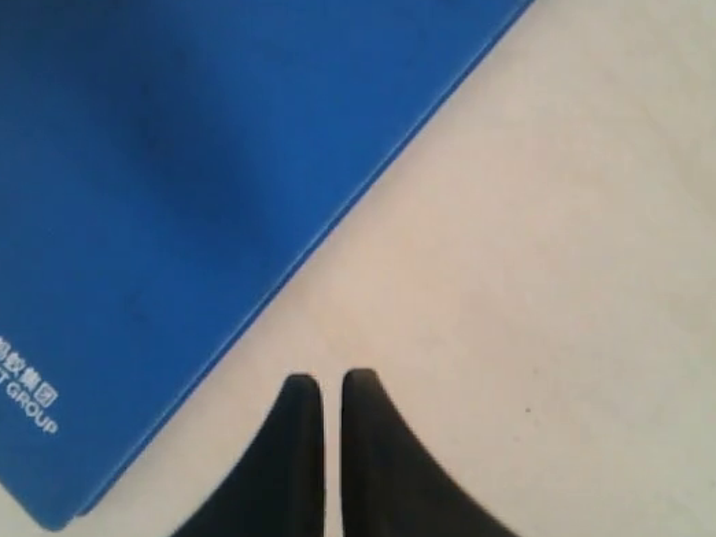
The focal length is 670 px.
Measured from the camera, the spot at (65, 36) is 16.4 cm away.
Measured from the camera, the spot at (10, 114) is 16.8 cm away.
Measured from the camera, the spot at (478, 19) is 14.7 cm away.
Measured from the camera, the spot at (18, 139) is 16.8 cm away.
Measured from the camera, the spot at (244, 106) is 15.7 cm away.
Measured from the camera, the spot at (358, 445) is 9.2 cm away.
